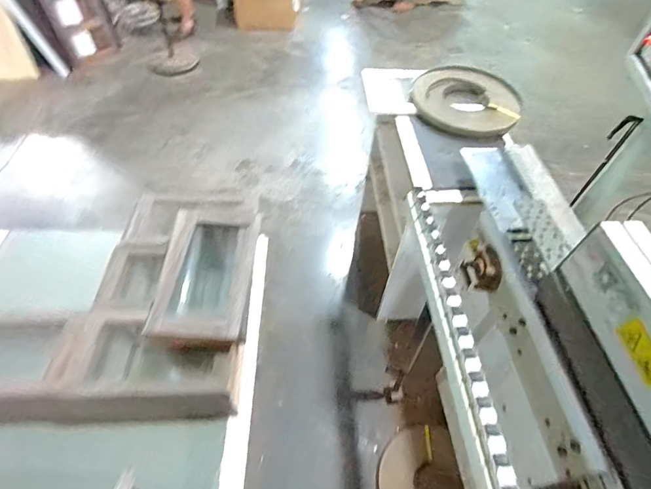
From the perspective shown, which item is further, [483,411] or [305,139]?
[305,139]

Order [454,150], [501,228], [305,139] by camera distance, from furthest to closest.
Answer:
[305,139]
[454,150]
[501,228]

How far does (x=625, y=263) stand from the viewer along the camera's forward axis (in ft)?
2.261

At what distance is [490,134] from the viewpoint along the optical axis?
4.644ft

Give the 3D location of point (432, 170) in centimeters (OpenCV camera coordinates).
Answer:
(36.5, -25.3, 130.0)

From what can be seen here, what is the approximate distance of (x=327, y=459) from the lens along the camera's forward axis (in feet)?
4.690

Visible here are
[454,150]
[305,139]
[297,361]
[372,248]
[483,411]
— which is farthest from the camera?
[305,139]

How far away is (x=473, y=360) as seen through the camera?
2.620 feet

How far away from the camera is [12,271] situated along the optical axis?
1787 millimetres

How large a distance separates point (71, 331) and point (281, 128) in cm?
181.5

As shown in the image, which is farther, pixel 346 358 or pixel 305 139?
pixel 305 139

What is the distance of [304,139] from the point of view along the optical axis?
8.499 ft

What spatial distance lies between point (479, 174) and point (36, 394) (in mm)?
1550

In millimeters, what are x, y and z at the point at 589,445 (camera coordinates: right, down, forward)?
(515, 392, 746)

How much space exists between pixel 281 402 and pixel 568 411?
3.505ft

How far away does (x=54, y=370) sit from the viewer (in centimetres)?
121.9

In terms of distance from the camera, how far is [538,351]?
889 millimetres

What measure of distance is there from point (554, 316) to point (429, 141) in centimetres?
79.1

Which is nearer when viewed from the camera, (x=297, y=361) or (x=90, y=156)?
(x=297, y=361)

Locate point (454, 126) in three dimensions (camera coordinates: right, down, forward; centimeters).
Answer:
(48.4, -44.2, 143.8)

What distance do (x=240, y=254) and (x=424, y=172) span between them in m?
0.687

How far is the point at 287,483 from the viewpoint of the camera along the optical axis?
1.413 meters

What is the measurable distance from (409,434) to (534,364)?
809 mm
